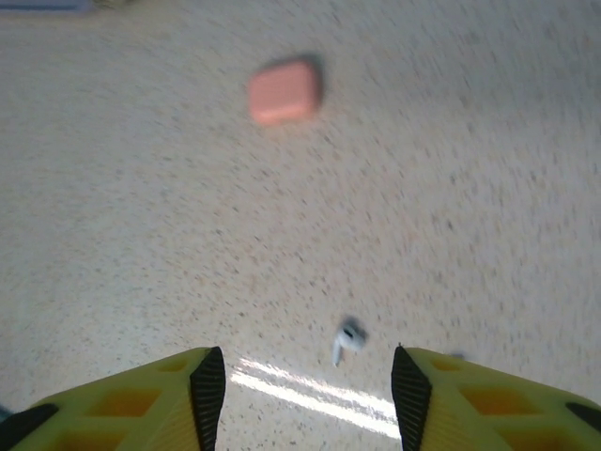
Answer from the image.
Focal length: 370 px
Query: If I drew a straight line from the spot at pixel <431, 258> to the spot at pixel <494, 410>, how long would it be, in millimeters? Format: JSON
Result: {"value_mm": 196}
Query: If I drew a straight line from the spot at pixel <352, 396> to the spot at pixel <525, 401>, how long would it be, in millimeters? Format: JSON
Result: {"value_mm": 234}
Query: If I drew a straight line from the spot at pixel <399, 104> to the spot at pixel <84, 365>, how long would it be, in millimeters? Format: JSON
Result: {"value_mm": 401}
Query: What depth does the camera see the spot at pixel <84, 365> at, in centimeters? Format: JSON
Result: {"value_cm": 39}
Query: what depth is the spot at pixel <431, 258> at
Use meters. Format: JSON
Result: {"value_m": 0.26}
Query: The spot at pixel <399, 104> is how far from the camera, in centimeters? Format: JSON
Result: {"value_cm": 27}
